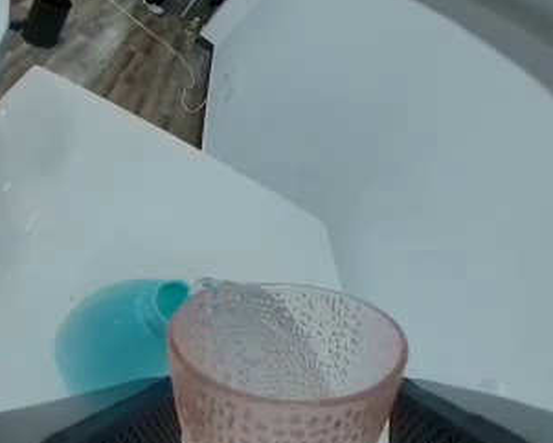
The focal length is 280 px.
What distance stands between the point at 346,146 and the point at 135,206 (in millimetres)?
586

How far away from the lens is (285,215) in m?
0.52

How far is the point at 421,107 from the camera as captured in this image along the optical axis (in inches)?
23.19

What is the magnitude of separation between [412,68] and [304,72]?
511 mm

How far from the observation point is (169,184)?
35.4 cm

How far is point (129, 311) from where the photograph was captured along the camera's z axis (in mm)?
123

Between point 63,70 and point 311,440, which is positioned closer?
point 311,440

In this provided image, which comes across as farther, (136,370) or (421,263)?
(421,263)

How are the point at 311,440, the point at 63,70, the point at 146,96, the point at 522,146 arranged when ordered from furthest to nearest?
the point at 146,96 → the point at 63,70 → the point at 522,146 → the point at 311,440

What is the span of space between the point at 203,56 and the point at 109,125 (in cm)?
243.3

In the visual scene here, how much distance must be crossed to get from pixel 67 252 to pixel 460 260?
54.9cm

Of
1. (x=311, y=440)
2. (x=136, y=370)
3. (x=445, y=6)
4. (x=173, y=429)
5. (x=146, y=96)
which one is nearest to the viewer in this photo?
(x=311, y=440)

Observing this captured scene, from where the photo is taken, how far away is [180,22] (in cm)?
233.5

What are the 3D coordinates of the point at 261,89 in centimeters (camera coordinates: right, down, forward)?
(-7.4, -63.9, 127.9)

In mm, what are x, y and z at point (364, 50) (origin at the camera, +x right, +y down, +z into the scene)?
(284, -572, 821)

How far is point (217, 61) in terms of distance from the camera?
6.935ft

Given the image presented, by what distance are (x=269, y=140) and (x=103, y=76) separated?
1.15 metres

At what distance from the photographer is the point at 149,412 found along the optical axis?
0.07m

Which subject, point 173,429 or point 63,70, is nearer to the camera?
point 173,429

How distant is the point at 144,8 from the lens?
2.03 m

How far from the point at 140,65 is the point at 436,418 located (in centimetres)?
215.4

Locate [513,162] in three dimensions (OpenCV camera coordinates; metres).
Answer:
(0.422, -0.115, 0.397)

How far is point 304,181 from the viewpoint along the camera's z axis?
80.9 cm
